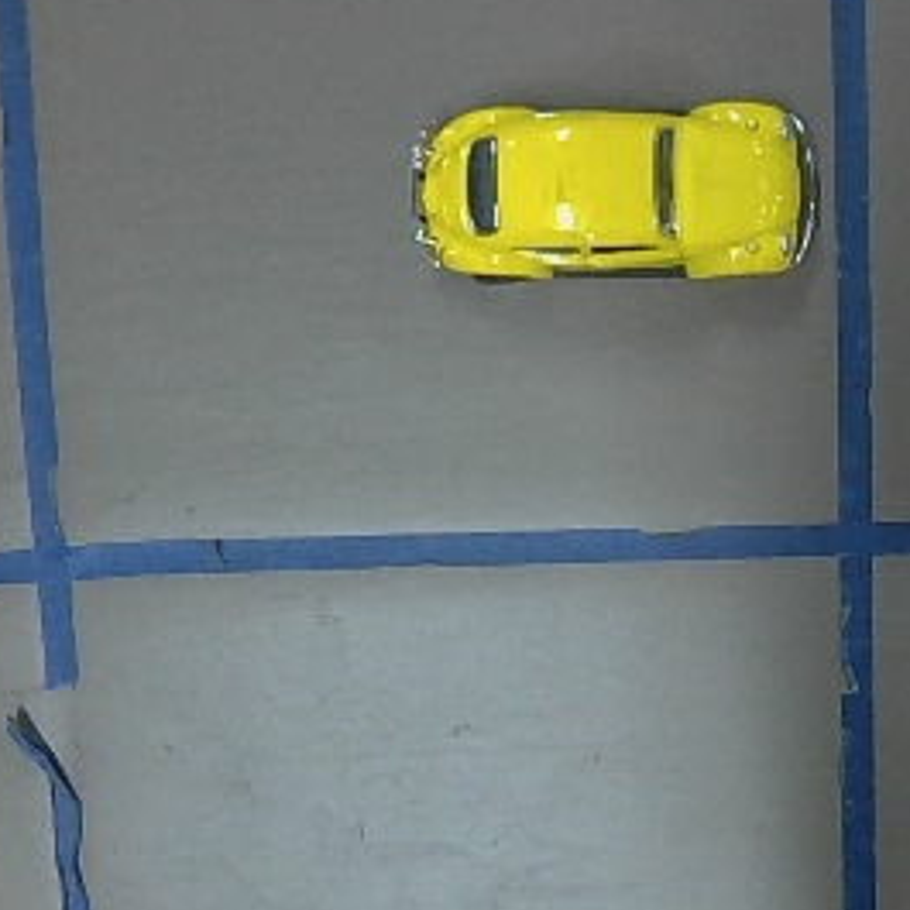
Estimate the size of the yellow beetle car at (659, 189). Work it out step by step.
Physical size ≈ 11.3 cm
Endpoints: (413, 194), (815, 187)
Apparent size = sqrt((815 - 413)^2 + (194 - 187)^2) = 402 px
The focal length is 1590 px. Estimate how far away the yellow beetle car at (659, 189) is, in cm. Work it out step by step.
Depth = focal length * physical size / apparent size = 1590 * 11.3 / 402 = 44.7 cm
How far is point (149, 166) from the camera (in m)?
0.465
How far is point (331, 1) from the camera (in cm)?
45.9
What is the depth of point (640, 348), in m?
0.470
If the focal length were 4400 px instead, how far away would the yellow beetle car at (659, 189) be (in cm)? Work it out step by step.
Depth = focal length * physical size / apparent size = 4400 * 11.3 / 402 = 123.7 cm
